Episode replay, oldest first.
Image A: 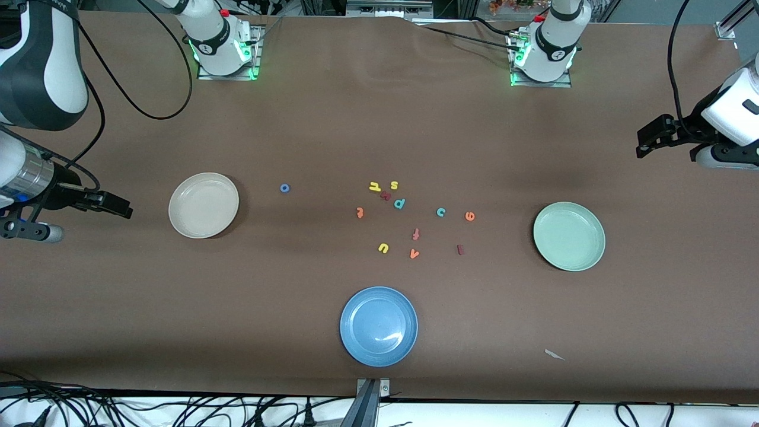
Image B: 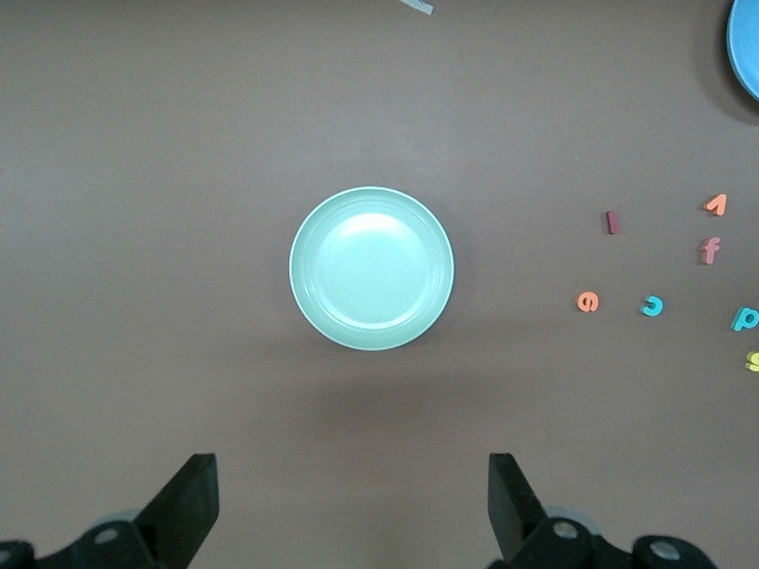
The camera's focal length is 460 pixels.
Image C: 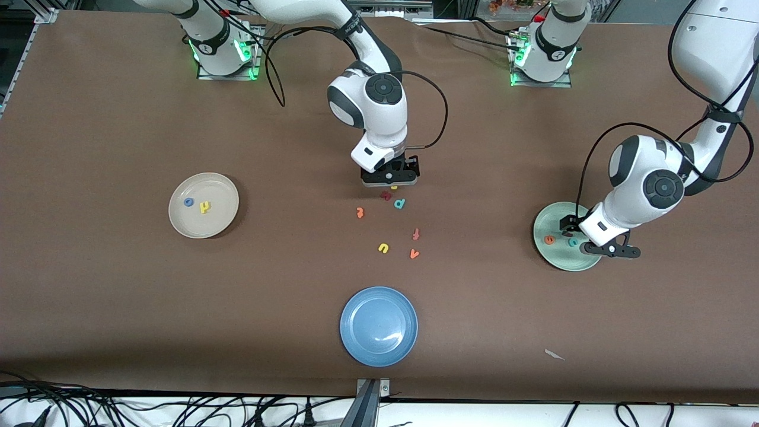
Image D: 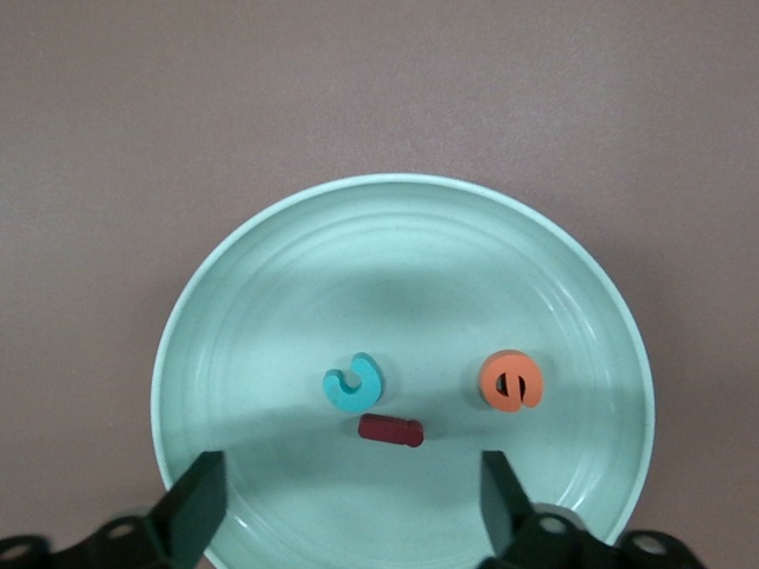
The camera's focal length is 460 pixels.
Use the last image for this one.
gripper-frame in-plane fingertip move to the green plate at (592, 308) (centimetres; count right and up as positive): 9.1, 5.3
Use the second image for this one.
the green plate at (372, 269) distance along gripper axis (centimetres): 41.7
